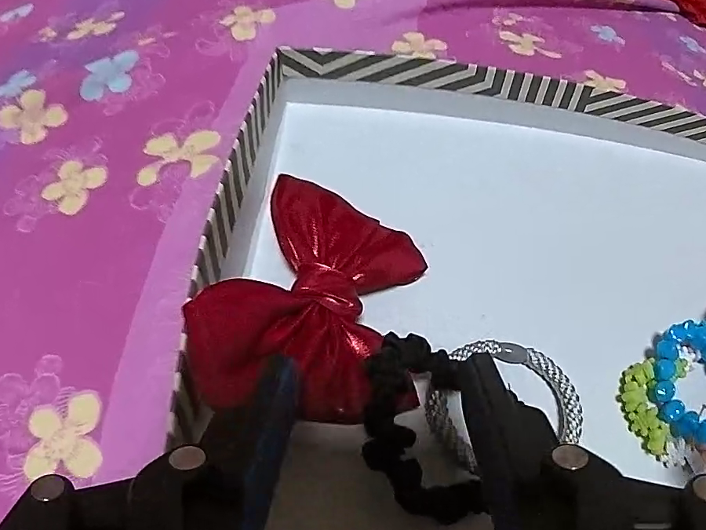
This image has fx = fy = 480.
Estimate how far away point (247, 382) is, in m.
0.14
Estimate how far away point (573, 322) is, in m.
0.20
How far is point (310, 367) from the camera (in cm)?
14.9
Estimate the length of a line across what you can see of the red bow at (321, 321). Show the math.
True size ≈ 5.4 cm
Endpoints: (227, 279), (378, 346)
Size in the image = √((378 - 227)² + (346 - 279)²) = 165 px
